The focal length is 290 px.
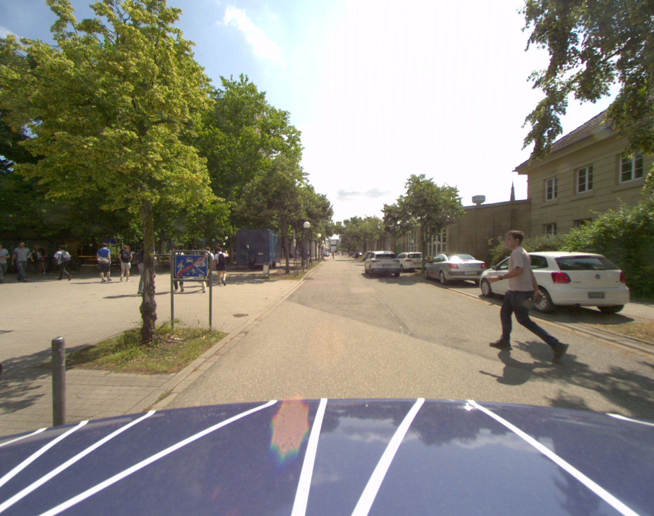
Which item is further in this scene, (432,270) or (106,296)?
(432,270)

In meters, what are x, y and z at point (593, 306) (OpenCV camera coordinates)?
(5.62, 1.03, 6.11)

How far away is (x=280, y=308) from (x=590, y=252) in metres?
10.8

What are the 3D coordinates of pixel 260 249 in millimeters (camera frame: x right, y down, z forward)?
(-4888, -671, 20921)

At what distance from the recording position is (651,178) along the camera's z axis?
18.9 feet

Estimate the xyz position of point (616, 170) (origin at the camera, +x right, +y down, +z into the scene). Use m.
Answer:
(15.10, -4.56, 15.08)

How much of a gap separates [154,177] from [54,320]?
5.07 m

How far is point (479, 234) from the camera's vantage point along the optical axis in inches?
852

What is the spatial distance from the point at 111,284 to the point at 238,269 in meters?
10.2

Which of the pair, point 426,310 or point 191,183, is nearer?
point 191,183

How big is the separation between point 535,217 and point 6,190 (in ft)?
114

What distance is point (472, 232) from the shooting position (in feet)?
71.3

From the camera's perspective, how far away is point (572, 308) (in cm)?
618

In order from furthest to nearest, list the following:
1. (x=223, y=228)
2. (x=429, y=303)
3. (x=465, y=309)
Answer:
(x=223, y=228), (x=429, y=303), (x=465, y=309)

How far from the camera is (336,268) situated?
28.1 meters

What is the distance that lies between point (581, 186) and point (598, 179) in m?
1.39

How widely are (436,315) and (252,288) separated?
28.0ft

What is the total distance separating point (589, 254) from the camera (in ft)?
32.5

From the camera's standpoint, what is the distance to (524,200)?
21.4 meters

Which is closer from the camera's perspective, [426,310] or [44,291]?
[426,310]

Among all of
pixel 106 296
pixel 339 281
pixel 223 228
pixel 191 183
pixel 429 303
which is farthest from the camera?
pixel 223 228

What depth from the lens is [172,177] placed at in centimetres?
458

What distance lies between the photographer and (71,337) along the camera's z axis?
5.51 metres
